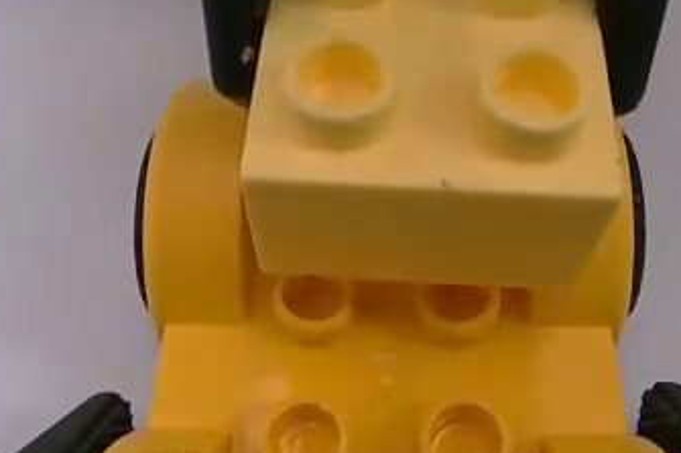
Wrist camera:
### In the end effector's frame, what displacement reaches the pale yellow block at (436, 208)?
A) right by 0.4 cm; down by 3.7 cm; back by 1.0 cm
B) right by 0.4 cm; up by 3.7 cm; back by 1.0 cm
B

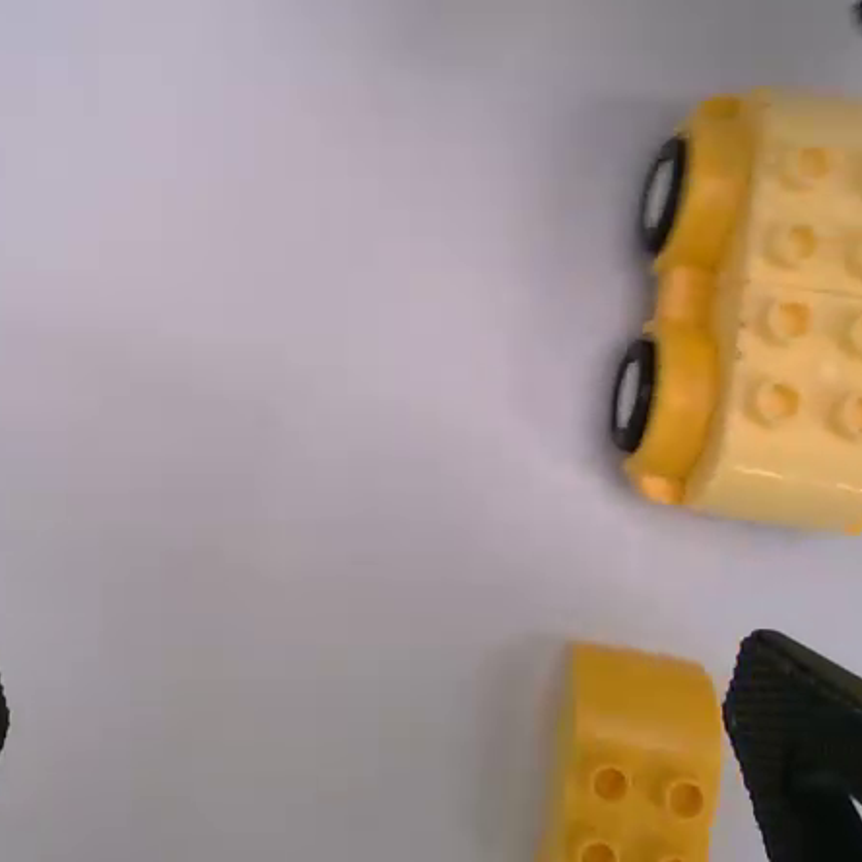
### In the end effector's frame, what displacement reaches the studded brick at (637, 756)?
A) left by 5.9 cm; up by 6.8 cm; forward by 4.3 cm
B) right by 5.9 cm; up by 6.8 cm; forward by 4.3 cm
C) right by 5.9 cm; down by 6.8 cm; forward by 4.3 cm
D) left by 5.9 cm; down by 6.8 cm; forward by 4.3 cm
C

